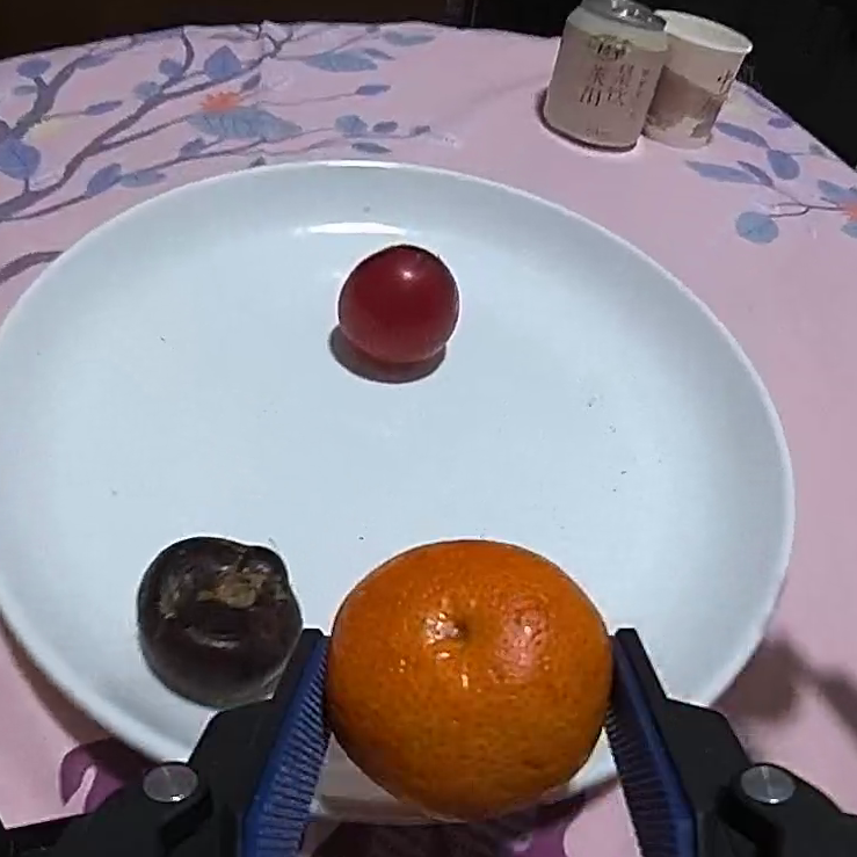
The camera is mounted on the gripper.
Since the wide white plate located at x=164, y=392 won't move, the paper cup must go to the left in the image to meet it.
The vertical direction in the picture that takes the wide white plate located at x=164, y=392 to the orange fruit located at x=466, y=653 is down.
The horizontal direction the wide white plate located at x=164, y=392 must move in the image to reach the orange fruit located at x=466, y=653 is right.
